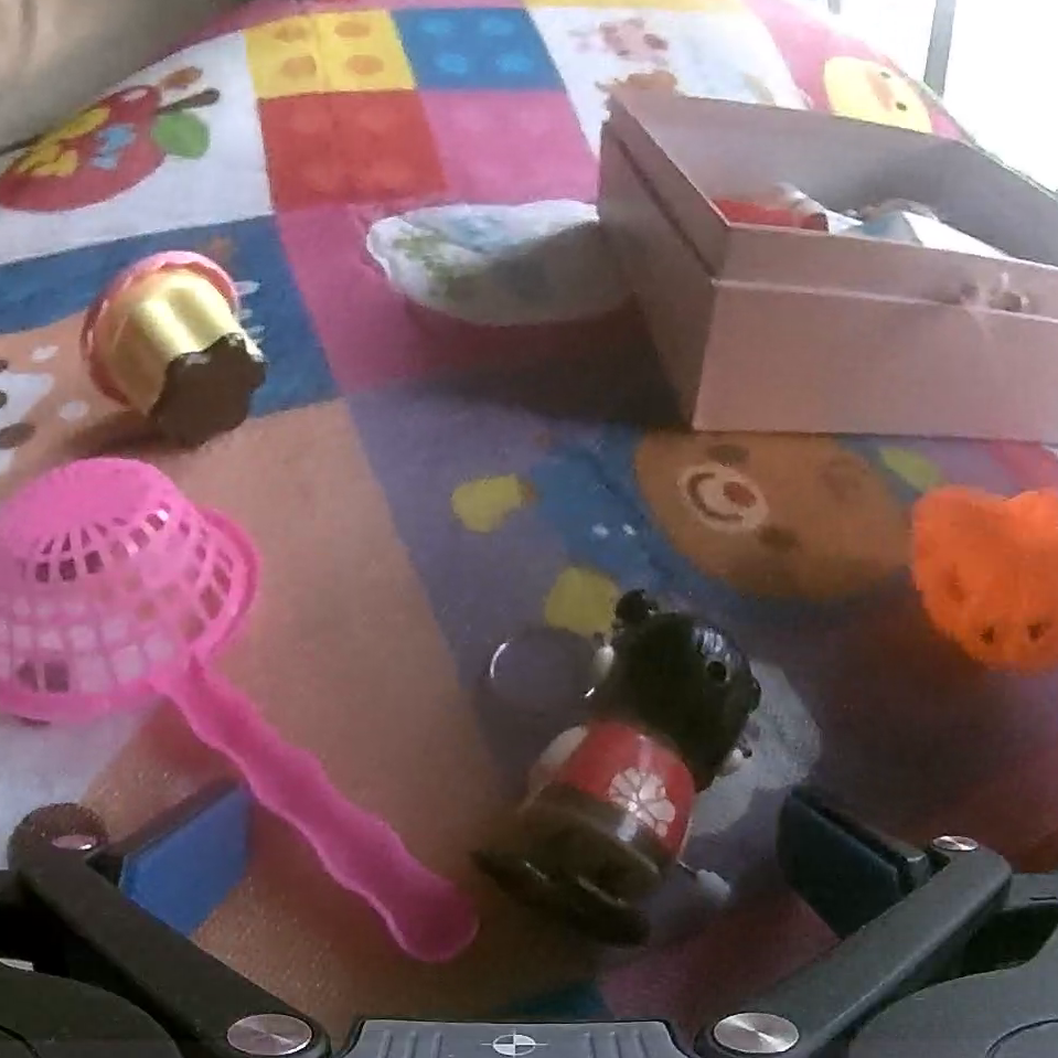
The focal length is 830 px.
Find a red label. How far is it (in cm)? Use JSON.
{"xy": [616, 765], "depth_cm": 13.1}
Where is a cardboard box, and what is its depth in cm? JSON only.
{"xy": [805, 332], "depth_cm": 22.0}
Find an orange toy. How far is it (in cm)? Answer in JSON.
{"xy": [1026, 590], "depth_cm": 15.4}
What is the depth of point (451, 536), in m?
0.210
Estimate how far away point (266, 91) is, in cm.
40.0
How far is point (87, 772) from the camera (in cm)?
15.4
